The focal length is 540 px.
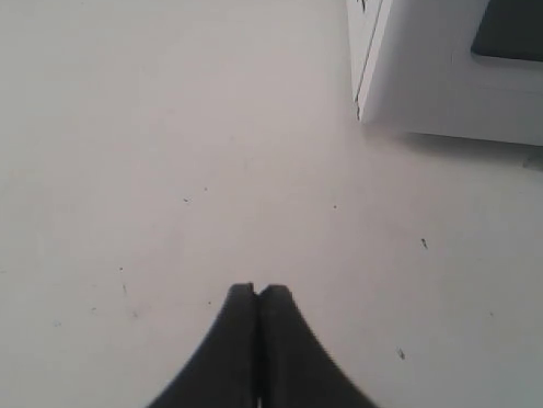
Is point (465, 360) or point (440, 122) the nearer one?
point (465, 360)

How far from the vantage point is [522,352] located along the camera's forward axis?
27.0 centimetres

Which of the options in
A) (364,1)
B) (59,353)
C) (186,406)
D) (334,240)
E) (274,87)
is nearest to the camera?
(186,406)

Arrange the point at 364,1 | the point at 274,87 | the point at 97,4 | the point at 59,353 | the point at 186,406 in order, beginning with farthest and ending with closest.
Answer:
the point at 97,4
the point at 274,87
the point at 364,1
the point at 59,353
the point at 186,406

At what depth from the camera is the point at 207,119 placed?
379mm

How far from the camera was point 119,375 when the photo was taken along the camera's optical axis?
236mm

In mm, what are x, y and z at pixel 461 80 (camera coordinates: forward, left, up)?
(321, -112, 73)

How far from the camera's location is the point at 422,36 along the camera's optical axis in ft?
0.965

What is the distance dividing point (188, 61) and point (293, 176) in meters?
0.154

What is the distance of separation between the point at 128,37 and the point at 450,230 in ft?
0.993

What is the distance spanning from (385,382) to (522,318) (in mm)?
87

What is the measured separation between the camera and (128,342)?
248 millimetres

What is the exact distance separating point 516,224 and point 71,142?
0.283m

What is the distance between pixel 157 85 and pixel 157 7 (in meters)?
0.131

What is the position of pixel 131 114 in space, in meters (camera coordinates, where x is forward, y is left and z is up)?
(0.374, 0.098, 0.063)

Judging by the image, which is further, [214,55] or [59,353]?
[214,55]

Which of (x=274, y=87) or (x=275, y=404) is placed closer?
(x=275, y=404)

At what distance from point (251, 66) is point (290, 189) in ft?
0.482

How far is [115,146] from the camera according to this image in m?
0.347

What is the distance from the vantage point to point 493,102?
0.335 meters

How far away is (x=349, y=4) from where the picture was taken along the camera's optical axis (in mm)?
440

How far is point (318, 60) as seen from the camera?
45.1cm

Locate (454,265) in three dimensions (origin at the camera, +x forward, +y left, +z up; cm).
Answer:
(30.6, -10.1, -3.4)
